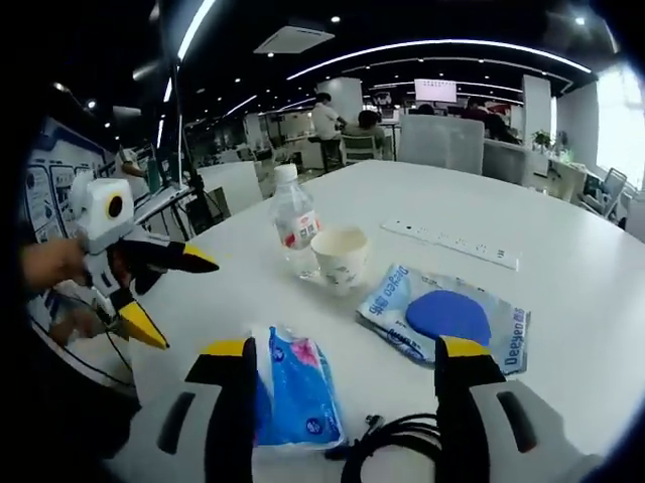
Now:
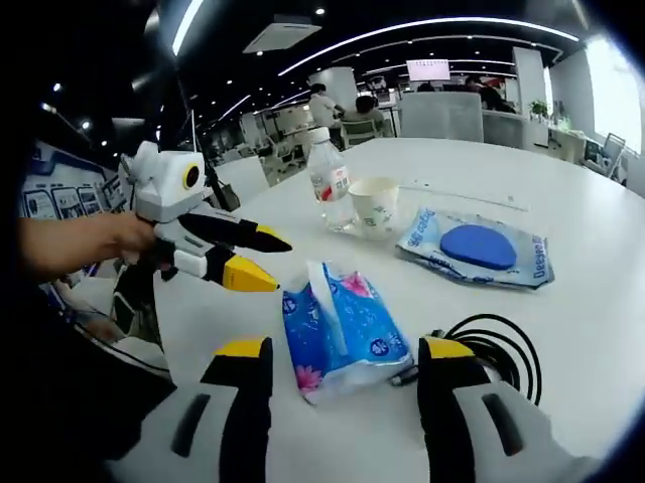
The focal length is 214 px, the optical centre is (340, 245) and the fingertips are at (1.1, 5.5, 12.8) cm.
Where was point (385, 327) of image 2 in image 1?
[323, 406]
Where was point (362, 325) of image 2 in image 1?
[300, 400]
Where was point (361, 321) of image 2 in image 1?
[299, 396]
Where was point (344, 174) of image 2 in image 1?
[309, 221]
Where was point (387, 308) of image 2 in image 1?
[333, 381]
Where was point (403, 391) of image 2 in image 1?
[336, 466]
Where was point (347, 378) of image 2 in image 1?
[278, 452]
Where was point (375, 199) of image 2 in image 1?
[337, 260]
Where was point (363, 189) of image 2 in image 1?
[326, 247]
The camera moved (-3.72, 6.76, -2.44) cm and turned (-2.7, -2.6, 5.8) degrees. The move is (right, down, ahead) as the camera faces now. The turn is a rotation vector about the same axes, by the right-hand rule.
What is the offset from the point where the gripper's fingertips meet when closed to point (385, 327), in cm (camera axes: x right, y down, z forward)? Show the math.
Same point in image 1: (323, 406)
Lens distortion: too large to triangulate
Depth ≈ 18.9 cm
Right of the camera ≈ 4.3 cm
Down from the camera ≈ 7.7 cm
From the fingertips = (right, down, depth) − fingertips = (4.3, 7.7, 18.9) − (1.1, 5.5, 12.8) = (3.2, 2.2, 6.1) cm
If I closed now, would that point be between the fingertips? no
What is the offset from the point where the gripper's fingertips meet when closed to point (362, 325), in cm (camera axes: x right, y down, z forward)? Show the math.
Same point in image 1: (300, 400)
Lens distortion: too large to triangulate
Depth ≈ 18.8 cm
Right of the camera ≈ 2.0 cm
Down from the camera ≈ 7.4 cm
From the fingertips = (right, down, depth) − fingertips = (2.0, 7.4, 18.8) − (1.1, 5.5, 12.8) = (0.9, 1.9, 6.0) cm
If I closed now, would that point be between the fingertips? no
